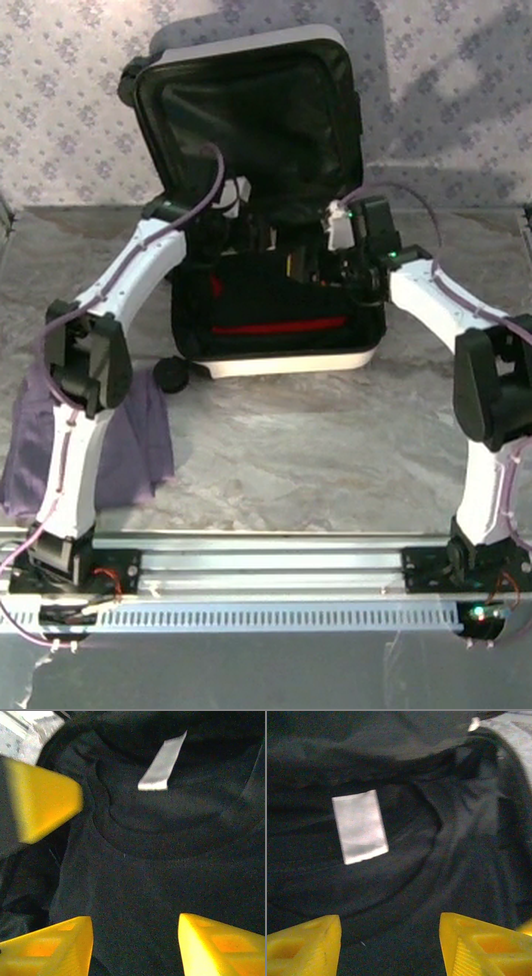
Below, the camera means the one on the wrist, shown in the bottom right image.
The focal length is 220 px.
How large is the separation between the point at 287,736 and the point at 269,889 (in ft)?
0.30

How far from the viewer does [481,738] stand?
0.22 meters

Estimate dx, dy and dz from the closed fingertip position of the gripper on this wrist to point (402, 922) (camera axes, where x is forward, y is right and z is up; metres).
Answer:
(0.072, 0.007, -0.025)

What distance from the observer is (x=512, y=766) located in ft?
0.77

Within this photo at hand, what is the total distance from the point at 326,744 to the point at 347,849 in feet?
0.23

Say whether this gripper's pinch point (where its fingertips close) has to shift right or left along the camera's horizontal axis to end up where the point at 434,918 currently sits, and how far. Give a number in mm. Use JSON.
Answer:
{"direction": "right", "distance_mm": 33}

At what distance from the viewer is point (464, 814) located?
0.20 meters

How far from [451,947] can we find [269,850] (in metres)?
0.12

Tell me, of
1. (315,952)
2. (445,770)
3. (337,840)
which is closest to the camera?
(315,952)

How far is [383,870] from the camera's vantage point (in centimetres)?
15.8

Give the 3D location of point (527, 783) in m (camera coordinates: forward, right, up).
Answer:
(0.233, 0.134, 0.063)

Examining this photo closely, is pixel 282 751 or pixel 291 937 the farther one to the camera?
pixel 282 751

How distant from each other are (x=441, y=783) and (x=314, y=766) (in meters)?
0.11

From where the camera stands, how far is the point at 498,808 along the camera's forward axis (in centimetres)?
24.2

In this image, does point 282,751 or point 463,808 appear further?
point 463,808

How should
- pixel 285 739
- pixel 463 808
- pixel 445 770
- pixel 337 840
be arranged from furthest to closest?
1. pixel 445 770
2. pixel 463 808
3. pixel 337 840
4. pixel 285 739

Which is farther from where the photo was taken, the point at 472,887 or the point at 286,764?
the point at 472,887

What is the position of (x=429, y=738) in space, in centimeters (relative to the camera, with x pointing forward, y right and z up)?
(17.9, 2.5, 8.6)

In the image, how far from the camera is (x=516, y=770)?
0.769 feet

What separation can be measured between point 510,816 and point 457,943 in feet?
0.68

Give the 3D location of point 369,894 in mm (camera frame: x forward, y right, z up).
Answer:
(152, -21, -36)

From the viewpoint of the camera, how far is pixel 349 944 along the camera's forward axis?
0.471 feet

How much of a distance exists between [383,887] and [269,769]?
10.8 cm

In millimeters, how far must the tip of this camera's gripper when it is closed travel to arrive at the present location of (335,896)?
61

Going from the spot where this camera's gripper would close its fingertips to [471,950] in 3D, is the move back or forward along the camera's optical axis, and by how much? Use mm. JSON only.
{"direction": "back", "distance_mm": 31}

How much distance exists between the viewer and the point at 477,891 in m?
0.21

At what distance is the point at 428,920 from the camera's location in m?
0.18
